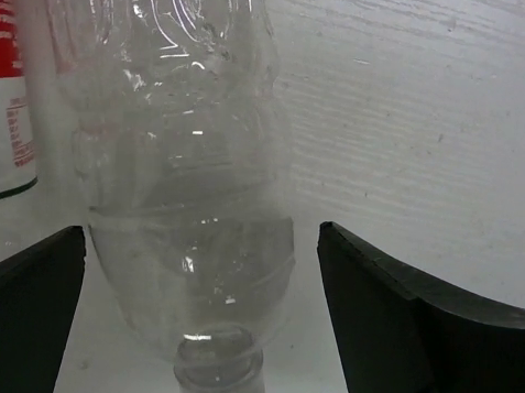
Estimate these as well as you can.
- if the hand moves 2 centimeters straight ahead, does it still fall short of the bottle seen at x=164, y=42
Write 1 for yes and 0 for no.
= 1
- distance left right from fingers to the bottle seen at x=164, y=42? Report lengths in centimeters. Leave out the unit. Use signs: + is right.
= -1.3
